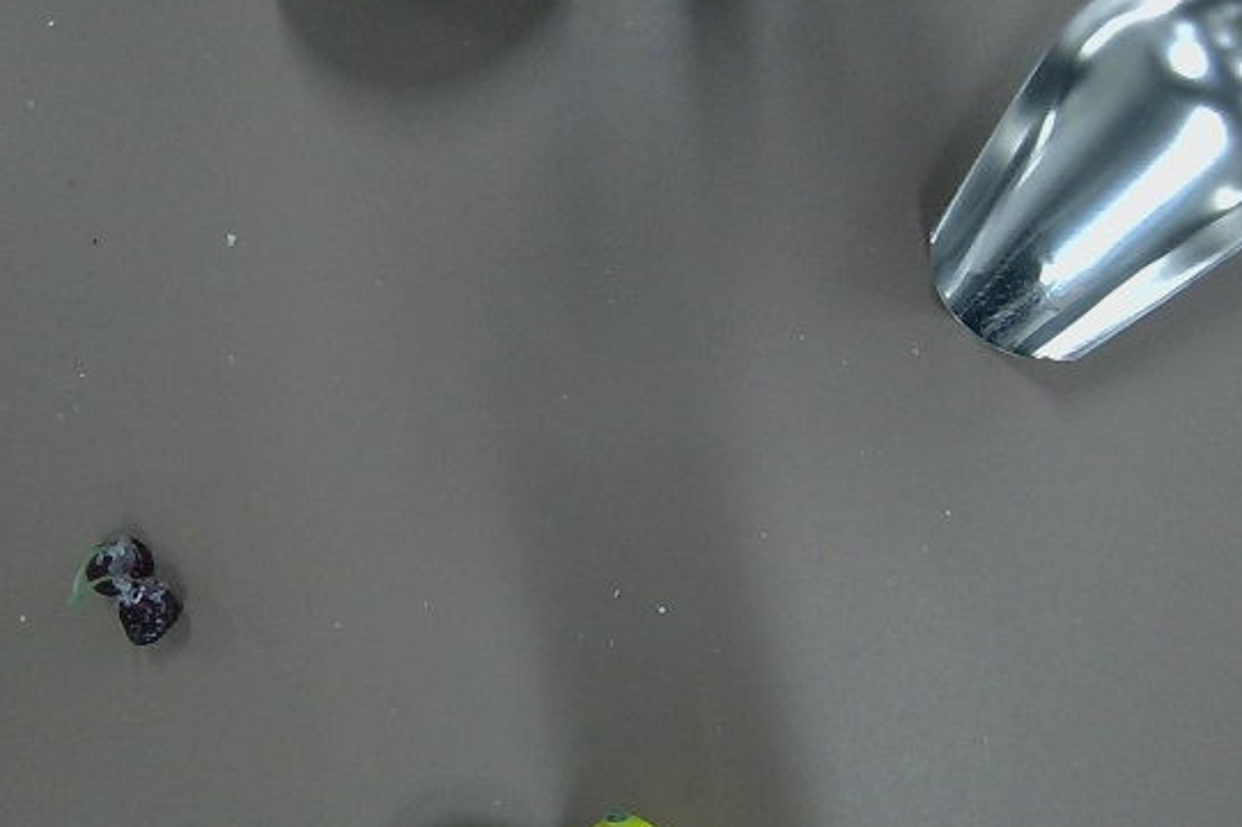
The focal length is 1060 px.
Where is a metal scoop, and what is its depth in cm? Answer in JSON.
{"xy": [1132, 159], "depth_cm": 37.1}
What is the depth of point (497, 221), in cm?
44.3
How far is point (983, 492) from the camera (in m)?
0.404
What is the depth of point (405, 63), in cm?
45.2
